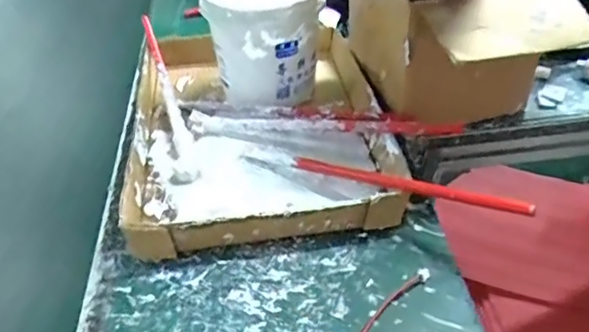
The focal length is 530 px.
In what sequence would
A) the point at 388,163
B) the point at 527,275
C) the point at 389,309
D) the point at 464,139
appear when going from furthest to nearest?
the point at 527,275 → the point at 464,139 → the point at 388,163 → the point at 389,309

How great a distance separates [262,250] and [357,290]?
8.3 cm

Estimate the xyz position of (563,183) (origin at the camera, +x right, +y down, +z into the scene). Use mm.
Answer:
(498, 33, 985)

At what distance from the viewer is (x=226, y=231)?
41.7 centimetres

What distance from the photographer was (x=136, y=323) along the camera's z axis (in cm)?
38.5

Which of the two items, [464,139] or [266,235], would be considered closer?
[266,235]

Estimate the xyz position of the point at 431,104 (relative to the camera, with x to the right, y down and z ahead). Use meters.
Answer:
(0.143, -0.065, 0.556)

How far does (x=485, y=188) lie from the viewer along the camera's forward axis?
38.16 inches

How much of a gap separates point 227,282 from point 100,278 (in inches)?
4.09

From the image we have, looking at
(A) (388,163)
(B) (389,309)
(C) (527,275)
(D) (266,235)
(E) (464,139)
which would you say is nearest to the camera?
(B) (389,309)

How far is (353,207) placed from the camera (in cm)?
42.1

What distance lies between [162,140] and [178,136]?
18 mm

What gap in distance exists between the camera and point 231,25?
0.519 meters

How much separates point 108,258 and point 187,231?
0.250 feet

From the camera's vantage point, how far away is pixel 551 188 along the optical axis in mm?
977

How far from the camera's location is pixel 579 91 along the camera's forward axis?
1.839ft

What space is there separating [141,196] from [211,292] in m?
0.124

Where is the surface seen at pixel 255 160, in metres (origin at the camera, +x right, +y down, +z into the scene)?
(-0.037, -0.005, 0.509)

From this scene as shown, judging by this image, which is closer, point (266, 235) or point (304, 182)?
point (266, 235)

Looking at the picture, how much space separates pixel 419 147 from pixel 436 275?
0.162m

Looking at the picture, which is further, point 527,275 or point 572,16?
point 527,275

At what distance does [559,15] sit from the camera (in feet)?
1.325

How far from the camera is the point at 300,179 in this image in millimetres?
490
